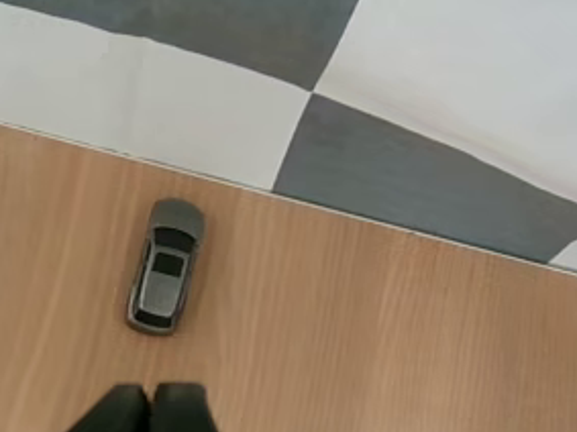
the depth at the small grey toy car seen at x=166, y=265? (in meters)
About 0.370 meters from the camera.
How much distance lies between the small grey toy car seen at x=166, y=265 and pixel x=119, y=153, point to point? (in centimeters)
roughly 7.2 centimeters
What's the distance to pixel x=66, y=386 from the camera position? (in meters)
Pixel x=66, y=386 sits about 0.367 meters away.
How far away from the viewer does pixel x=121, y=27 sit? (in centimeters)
Around 33.5 centimeters.
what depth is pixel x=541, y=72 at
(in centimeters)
Roughly 29.0 centimeters from the viewpoint.
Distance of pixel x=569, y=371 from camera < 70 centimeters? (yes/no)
Yes.
